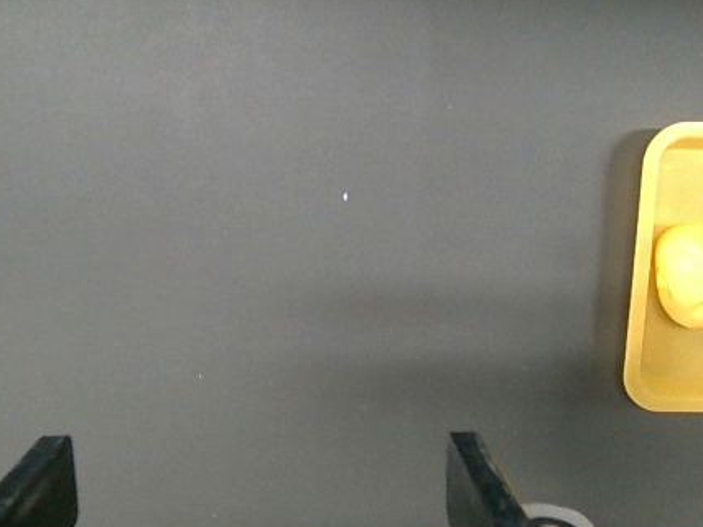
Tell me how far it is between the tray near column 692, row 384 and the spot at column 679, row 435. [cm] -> 5.8 cm
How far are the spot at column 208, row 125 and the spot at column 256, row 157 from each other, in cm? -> 5.1 cm
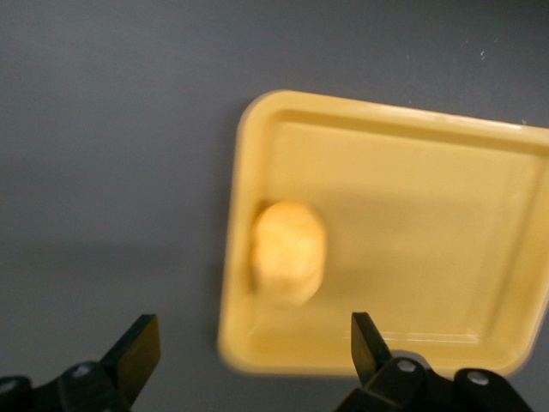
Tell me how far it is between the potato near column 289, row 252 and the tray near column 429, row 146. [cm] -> 17.1 cm
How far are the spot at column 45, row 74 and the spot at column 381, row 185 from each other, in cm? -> 30.7 cm
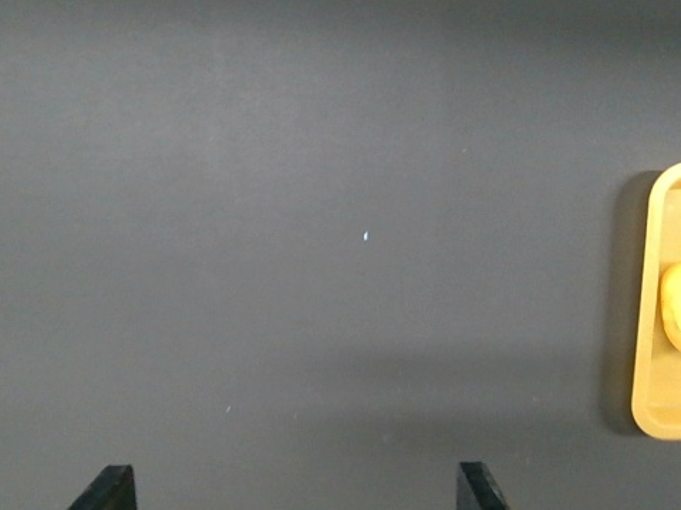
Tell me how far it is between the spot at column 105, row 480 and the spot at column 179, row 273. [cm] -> 40.9 cm
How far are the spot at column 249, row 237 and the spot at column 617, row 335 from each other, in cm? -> 37.4 cm
